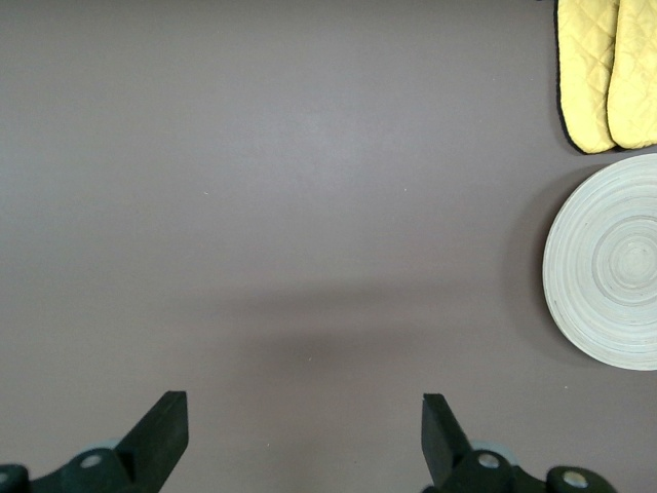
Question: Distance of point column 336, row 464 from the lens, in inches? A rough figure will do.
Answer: 24 in

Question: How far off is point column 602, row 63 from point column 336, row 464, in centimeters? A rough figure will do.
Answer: 68 cm

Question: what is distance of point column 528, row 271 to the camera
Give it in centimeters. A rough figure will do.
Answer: 57 cm

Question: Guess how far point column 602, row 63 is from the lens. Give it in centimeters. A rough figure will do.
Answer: 52 cm

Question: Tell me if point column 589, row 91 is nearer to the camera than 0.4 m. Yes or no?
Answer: No

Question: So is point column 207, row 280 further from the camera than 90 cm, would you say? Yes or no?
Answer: No

